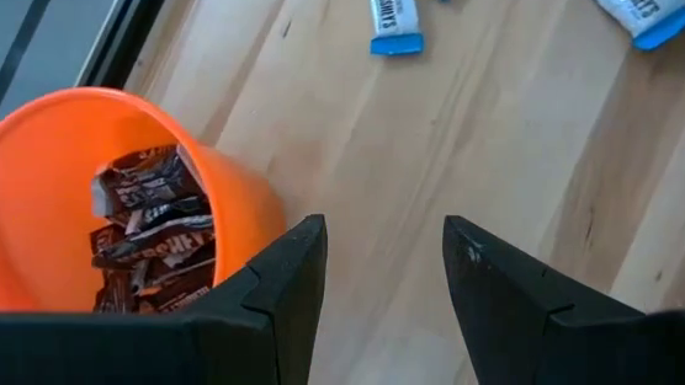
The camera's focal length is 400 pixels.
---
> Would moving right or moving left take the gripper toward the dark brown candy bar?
Left.
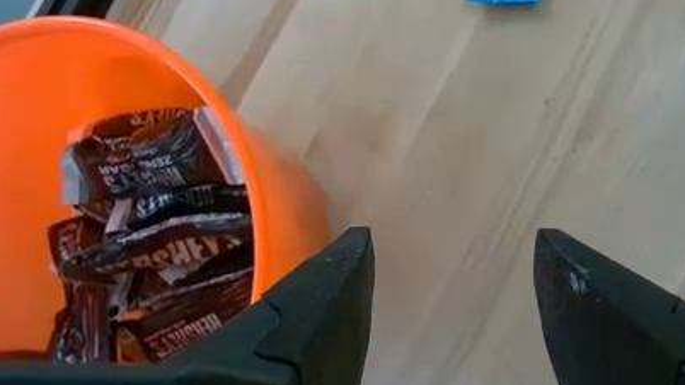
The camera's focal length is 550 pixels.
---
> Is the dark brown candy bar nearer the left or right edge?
Left.
